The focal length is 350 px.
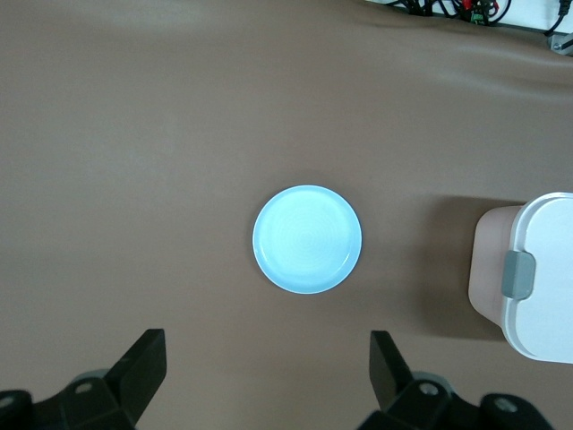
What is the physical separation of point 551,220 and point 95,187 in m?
0.701

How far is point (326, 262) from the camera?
0.609m

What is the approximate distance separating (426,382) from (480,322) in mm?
624

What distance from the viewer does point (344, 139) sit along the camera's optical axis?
60.6cm

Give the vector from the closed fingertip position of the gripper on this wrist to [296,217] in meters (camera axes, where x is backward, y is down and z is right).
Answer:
(-0.439, -0.065, 0.023)

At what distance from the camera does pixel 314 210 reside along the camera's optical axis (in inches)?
23.79

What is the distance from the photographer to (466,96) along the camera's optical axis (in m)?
0.613

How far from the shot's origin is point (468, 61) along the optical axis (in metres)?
0.610

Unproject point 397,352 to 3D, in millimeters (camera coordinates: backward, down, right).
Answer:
(-128, 50, 40)

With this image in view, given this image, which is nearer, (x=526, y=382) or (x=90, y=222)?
(x=90, y=222)

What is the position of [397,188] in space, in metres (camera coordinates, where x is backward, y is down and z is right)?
(-0.615, -0.054, 0.191)

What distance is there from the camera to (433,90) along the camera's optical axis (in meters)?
0.610

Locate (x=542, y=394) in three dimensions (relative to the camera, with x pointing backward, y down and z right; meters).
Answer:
(-0.646, 0.329, 0.474)

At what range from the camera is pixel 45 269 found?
1.933 ft

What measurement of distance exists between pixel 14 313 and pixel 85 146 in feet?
1.019

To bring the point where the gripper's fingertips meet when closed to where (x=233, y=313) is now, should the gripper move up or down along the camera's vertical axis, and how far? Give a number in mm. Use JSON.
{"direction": "down", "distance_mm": 103}

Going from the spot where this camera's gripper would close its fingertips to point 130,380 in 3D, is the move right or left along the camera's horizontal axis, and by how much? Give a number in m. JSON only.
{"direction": "left", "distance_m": 0.044}

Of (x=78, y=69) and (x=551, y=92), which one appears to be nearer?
(x=78, y=69)

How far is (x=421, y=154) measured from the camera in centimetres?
61.4

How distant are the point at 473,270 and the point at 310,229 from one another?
295 mm

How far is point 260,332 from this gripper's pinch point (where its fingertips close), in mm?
472

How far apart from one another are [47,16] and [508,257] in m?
0.811

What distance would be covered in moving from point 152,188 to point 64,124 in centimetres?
18.0

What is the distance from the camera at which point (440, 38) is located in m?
0.605
